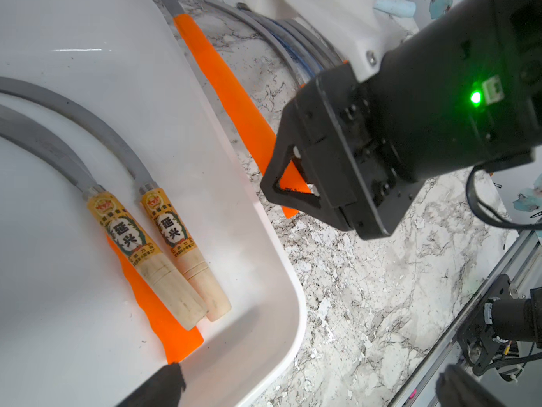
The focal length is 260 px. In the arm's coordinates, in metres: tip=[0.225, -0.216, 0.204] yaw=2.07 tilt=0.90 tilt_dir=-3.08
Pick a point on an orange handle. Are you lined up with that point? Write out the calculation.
Orange handle: at (171, 337)
Spot straight below the gripper: (211, 340)
Error right in the picture ~ -0.037 m
Error up in the picture ~ 0.004 m
Picture right, in the arm's axes = (cos(yaw), sin(yaw)) = (cos(2.07), sin(2.07)) = (-0.479, 0.878)
Picture up, in the arm's axes = (-sin(yaw), cos(yaw)) = (-0.878, -0.479)
Move = error right * picture right + error up * picture up = -0.037 * (-0.479, 0.878) + 0.004 * (-0.878, -0.479) = (0.014, -0.034) m
Target = tip + move = (0.225, -0.216) + (0.014, -0.034) = (0.239, -0.250) m
Distance to move = sqrt(0.014**2 + (-0.034)**2) = 0.037 m
Lined up (within 0.02 m)? 0.037 >= 0.02, so no
